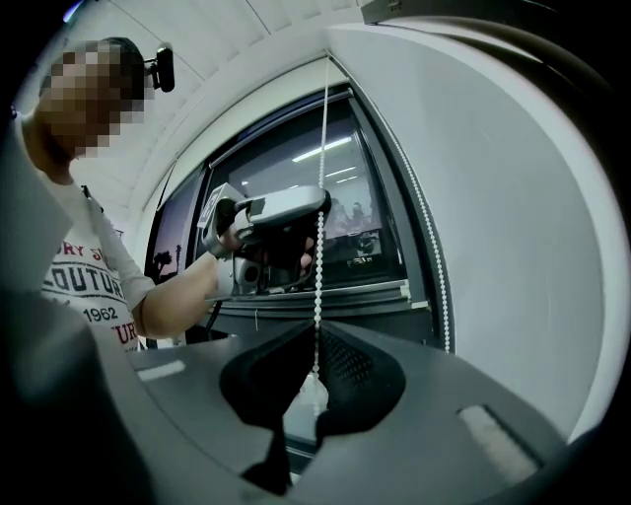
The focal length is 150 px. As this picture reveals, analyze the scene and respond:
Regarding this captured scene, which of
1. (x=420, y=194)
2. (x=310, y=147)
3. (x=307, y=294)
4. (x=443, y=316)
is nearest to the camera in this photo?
(x=443, y=316)

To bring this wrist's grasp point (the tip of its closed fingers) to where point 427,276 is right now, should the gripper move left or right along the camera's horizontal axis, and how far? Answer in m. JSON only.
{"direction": "right", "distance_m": 0.221}

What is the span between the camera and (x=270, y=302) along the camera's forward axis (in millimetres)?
379

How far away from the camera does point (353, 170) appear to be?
0.392 m

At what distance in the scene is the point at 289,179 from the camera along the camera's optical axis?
1.564 ft

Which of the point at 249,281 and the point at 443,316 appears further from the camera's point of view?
the point at 443,316

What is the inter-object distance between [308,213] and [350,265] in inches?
9.18

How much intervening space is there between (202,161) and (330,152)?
0.770 m

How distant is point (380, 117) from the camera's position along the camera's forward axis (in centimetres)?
33.5

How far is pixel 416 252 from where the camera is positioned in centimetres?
27.3

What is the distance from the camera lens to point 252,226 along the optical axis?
5.73 inches

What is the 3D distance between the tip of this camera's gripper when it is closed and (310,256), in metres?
0.084

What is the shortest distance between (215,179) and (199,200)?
149 millimetres

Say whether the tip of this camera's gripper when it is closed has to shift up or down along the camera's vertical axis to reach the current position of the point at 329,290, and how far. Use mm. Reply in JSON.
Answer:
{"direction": "down", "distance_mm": 40}

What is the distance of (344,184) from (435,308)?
366mm

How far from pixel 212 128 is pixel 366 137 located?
1189mm

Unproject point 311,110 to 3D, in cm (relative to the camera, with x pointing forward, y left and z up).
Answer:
(48.4, 3.2, 57.3)

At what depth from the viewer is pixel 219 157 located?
0.634 m

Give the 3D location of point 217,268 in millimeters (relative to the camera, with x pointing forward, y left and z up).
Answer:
(164, 126, -24)

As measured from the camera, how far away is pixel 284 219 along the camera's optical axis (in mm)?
140

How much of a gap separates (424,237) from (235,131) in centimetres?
89.0

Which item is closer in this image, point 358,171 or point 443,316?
point 443,316

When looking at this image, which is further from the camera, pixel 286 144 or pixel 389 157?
pixel 286 144

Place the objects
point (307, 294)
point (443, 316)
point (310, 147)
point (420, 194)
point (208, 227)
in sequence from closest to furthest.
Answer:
point (208, 227)
point (443, 316)
point (420, 194)
point (307, 294)
point (310, 147)

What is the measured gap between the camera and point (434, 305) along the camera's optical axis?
23.1cm

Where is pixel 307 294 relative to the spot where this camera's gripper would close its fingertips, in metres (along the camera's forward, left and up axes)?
(0.241, 0.021, -0.054)

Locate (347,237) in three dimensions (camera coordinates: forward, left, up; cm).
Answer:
(36.1, -7.1, 3.1)
